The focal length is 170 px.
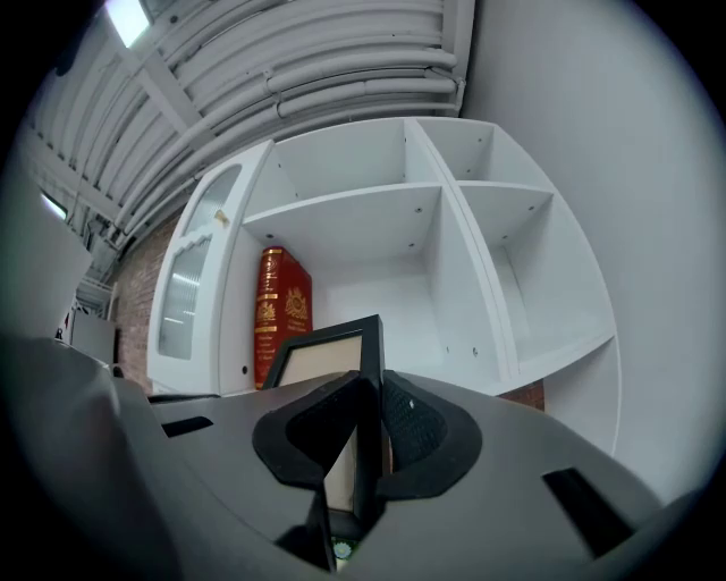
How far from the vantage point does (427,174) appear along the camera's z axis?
1.021ft

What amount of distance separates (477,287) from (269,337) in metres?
0.33

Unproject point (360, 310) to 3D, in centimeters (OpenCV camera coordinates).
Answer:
(-2.5, 5.4, 45.0)

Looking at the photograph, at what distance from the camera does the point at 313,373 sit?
0.13 meters

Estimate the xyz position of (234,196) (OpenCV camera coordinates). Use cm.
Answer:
(-29.7, -20.5, 29.0)

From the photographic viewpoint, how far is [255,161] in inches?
13.00

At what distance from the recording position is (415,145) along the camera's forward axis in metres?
0.34

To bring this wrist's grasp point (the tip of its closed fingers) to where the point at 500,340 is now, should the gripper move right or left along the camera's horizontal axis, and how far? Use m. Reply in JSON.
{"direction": "right", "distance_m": 0.167}

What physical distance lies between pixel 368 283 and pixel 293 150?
46.0 centimetres

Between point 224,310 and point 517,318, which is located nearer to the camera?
point 224,310

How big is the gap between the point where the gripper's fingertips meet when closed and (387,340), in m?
0.33

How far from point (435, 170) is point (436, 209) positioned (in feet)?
0.24

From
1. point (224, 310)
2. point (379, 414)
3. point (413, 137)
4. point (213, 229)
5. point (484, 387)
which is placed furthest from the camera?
point (413, 137)

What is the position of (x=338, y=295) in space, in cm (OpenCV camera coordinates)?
(-8.6, 1.5, 46.8)

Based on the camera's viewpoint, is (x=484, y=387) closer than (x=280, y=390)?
No

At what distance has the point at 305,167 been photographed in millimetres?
459

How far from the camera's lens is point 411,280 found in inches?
18.02

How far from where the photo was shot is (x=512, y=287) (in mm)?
419

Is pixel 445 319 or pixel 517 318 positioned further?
pixel 517 318

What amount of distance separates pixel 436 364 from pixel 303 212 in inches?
17.48

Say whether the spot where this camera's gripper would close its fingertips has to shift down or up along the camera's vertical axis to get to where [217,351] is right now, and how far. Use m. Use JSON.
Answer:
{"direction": "down", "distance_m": 0.040}

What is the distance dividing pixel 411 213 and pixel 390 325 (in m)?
0.27

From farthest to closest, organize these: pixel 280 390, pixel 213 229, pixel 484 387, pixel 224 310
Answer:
pixel 213 229
pixel 224 310
pixel 484 387
pixel 280 390

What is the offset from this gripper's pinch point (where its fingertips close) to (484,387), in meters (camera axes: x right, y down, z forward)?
(0.142, 0.062, 0.056)

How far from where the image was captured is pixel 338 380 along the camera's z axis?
0.315ft

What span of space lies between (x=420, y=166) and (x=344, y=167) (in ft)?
0.86

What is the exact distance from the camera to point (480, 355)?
0.685 feet
